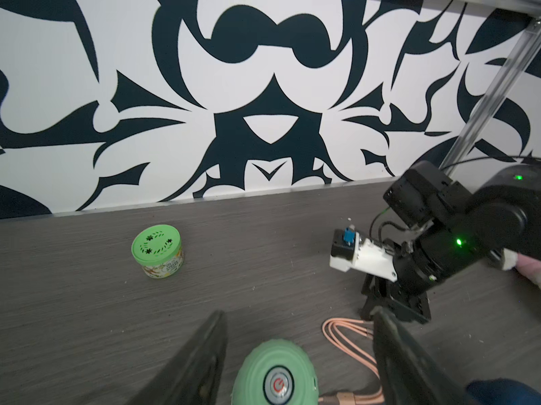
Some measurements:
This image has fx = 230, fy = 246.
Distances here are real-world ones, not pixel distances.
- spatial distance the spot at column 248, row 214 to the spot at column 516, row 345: 0.53 m
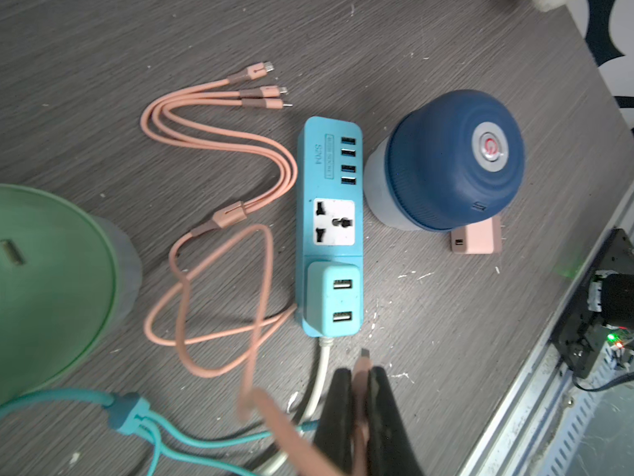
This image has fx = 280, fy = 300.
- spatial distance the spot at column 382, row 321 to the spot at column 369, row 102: 0.19 m
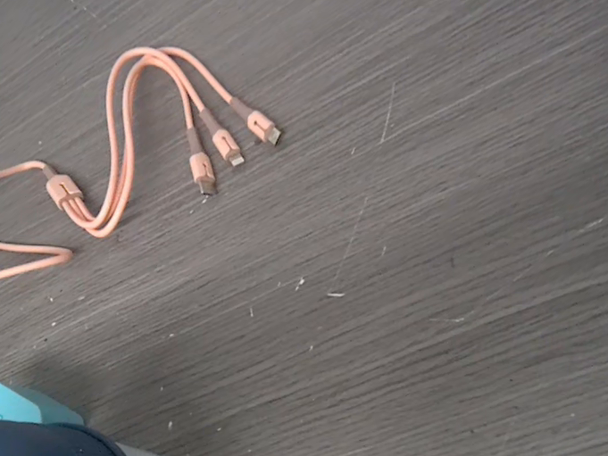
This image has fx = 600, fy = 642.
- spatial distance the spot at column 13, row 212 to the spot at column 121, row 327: 0.12 m
